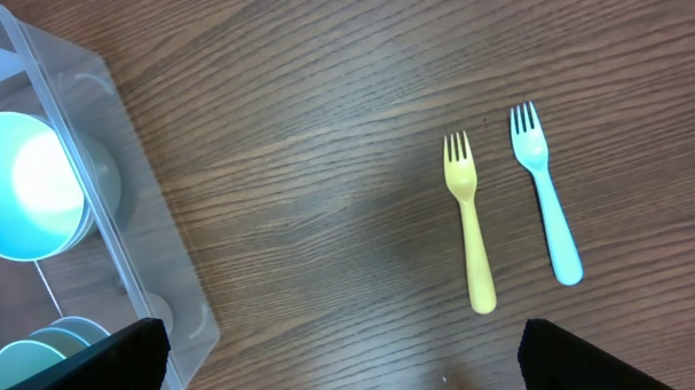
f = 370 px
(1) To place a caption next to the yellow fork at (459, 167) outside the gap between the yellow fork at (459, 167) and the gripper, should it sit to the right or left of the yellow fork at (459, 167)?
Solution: Right.
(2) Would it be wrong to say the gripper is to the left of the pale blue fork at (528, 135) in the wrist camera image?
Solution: No.
